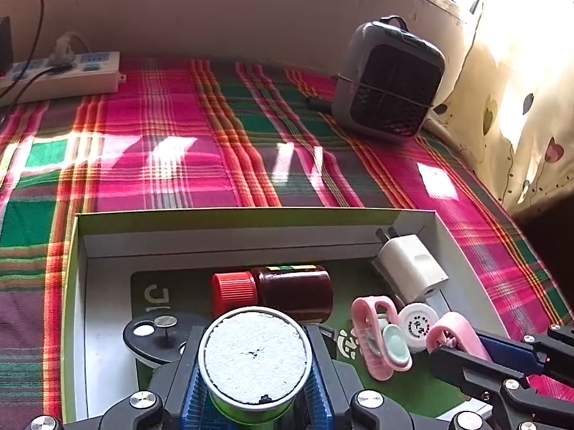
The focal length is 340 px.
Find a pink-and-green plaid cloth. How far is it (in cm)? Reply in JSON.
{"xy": [193, 132], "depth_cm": 28.9}
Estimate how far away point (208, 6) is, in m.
0.369
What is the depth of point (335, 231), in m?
0.212
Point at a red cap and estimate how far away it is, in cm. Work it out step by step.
Position in the image: (232, 290)
Edge pixels: (211, 295), (256, 291)
Size in the image = sqrt((256 - 211)^2 + (295 - 291)^2) = 45 px
Actual size ≈ 2.1 cm
Distance from the camera = focal length * actual size / size in the image = 340 * 2.1 / 45 = 15.9 cm
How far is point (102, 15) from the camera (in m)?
0.337
